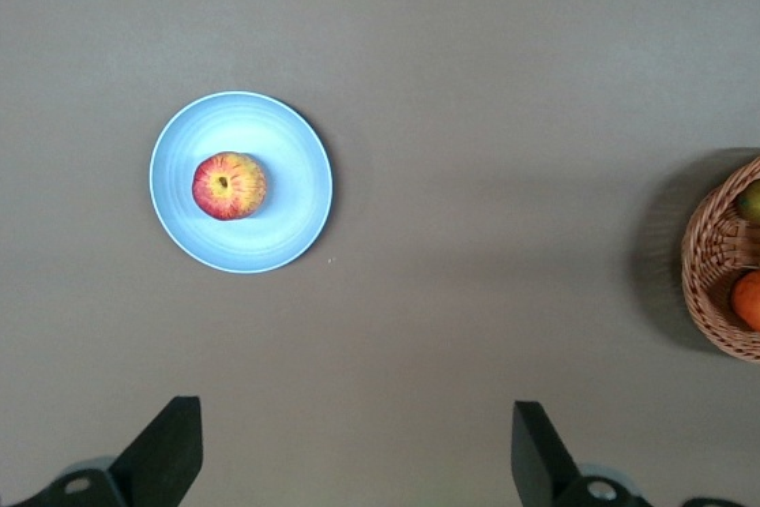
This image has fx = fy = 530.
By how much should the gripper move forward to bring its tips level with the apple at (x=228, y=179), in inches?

roughly 14.9 in

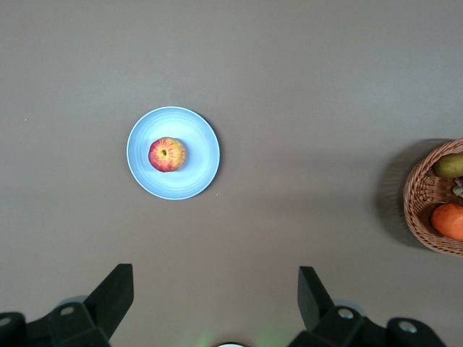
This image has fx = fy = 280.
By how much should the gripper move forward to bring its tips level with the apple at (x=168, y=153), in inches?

roughly 15.7 in

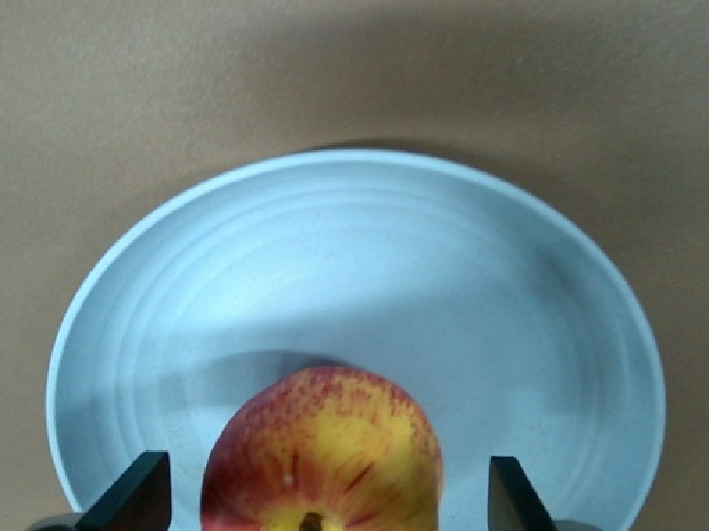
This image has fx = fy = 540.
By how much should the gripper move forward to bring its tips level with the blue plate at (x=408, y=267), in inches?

roughly 0.7 in

